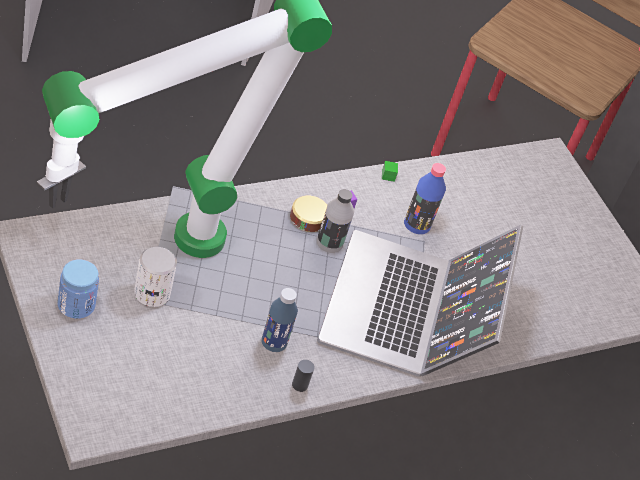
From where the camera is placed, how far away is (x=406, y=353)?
2.826 metres

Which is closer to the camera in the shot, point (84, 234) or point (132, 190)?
point (84, 234)

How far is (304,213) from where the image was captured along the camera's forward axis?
3000mm

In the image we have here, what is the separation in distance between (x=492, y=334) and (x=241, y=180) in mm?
1521

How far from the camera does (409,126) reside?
437.8 cm

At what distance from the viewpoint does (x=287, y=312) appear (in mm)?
2692

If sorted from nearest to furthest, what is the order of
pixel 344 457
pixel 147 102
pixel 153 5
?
1. pixel 344 457
2. pixel 147 102
3. pixel 153 5

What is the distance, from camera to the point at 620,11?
4100 mm

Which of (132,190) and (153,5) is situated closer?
(132,190)

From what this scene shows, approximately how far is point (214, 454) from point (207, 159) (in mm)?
947

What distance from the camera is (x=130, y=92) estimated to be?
2.484 metres

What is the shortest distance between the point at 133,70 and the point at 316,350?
0.703m

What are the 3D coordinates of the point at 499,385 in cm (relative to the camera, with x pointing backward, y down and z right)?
(-374.7, 39.8, 49.1)

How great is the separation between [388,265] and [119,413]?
70.7 cm

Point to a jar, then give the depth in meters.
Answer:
[78, 289], 2.657 meters

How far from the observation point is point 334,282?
2.931 meters

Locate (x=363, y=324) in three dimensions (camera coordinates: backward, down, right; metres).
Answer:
(-2.855, 0.176, 0.091)

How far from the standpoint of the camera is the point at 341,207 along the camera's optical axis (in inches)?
114.13
